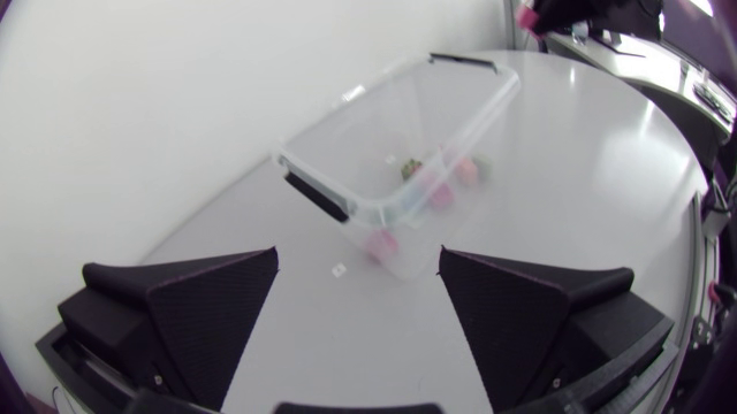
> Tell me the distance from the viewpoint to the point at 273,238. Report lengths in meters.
~0.429m
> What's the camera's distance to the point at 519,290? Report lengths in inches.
~2.1in
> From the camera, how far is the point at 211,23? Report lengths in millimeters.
~397mm
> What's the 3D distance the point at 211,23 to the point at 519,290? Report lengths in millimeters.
~606mm
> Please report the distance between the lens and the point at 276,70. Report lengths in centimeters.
~54.2cm
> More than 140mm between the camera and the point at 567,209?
Yes
